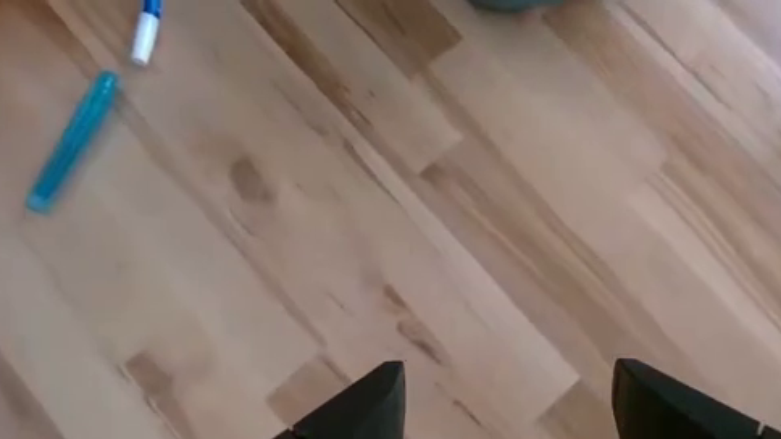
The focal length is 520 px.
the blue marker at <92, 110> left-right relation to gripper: left
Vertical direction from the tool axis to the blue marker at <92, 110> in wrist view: up
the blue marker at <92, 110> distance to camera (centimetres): 29.3
